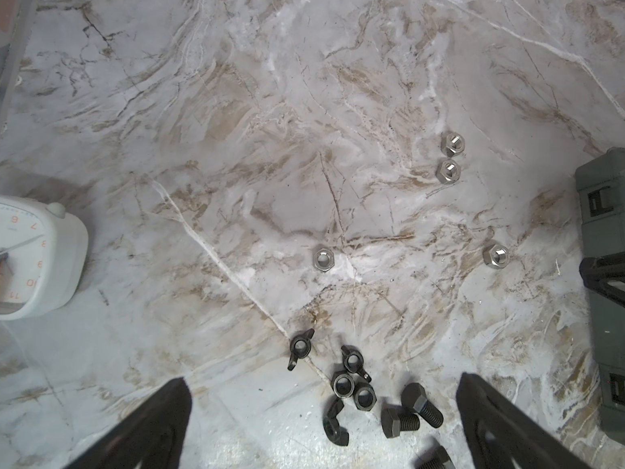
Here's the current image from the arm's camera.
Input: If the camera panned left, would the silver nut at <496, 255>'s distance from the centre of the view grow?
Output: yes
Input: Gripper yanks the black bolt at <415, 400> sideways, camera view: which way does it go, left or right?
Output: left
Input: To protect a centred gripper from the silver nut at <496, 255>, on which side should a bumper pad go, right or left?
Output: right
Input: Suppose another picture is butted against this photo's left edge. Is the black bolt at <415, 400> nearer that shared border than the opposite edge?
Output: no
